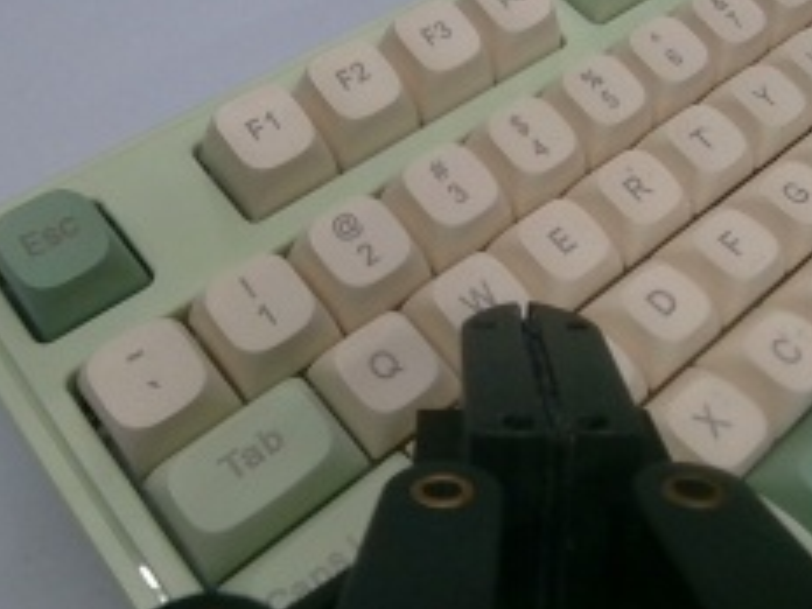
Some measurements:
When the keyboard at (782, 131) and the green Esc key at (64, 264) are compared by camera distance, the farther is the keyboard.
